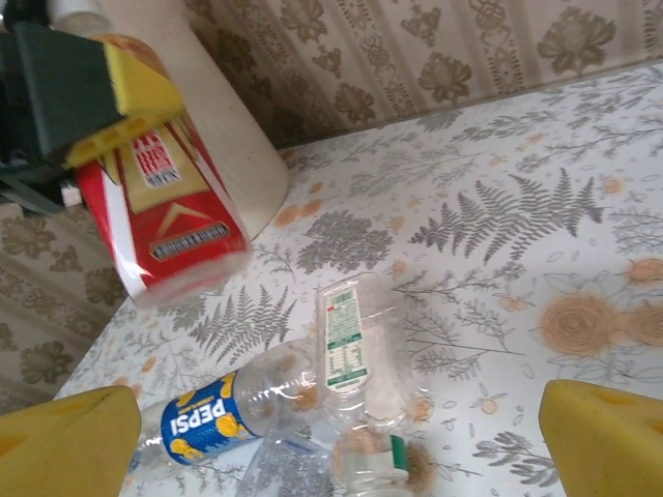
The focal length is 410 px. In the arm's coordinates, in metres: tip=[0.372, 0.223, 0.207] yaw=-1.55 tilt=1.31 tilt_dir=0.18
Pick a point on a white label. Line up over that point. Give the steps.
White label: at (346, 370)
Where the gripper would land: below the picture
Error right in the picture ≈ -0.070 m
Error up in the picture ≈ 0.094 m
Picture right, in the arm's axes = (cos(yaw), sin(yaw)) = (cos(-1.55), sin(-1.55)) = (0.021, -1.000)
Picture up, in the arm's axes = (-sin(yaw), cos(yaw)) = (1.000, 0.021)
Move = error right × picture right + error up × picture up = -0.070 × (0.021, -1.000) + 0.094 × (1.000, 0.021) = (0.093, 0.072) m
Target = tip + move = (0.372, 0.223) + (0.093, 0.072) = (0.465, 0.295) m
Distance to move = √(0.093² + 0.072²) = 0.118 m
Lined up before the move (within 0.02 m)? 0.118 ≥ 0.02, so no
